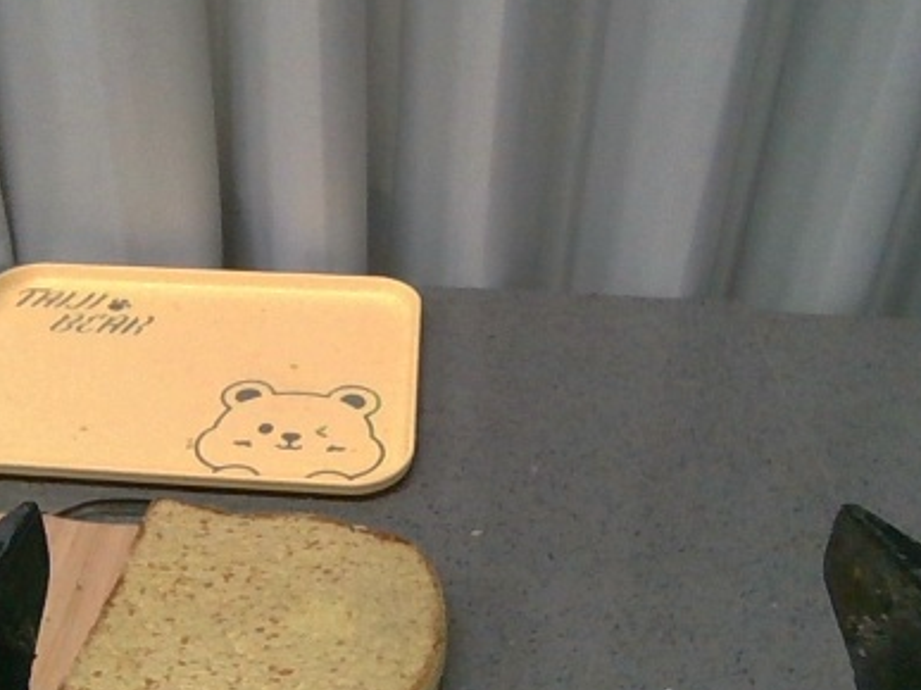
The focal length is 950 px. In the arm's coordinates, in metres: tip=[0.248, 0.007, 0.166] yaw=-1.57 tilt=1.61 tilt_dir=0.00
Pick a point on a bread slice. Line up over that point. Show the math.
Bread slice: at (277, 631)
Where the gripper would land: below the picture
Gap right in the picture ≈ -0.040 m
Gap up in the picture ≈ 0.205 m
Picture right, in the arm's axes = (cos(yaw), sin(yaw)) = (cos(-1.57), sin(-1.57)) = (0.001, -1.000)
Picture up, in the arm's axes = (-sin(yaw), cos(yaw)) = (1.000, 0.001)
Move = gap right * picture right + gap up * picture up = -0.040 * (0.001, -1.000) + 0.205 * (1.000, 0.001) = (0.205, 0.040) m
New position = tip + move = (0.248, 0.007) + (0.205, 0.040) = (0.453, 0.047) m
Length of the move = sqrt(0.205^2 + 0.040^2) = 0.209 m
Lined up already (within 0.02 m)? 0.209 >= 0.02, so no
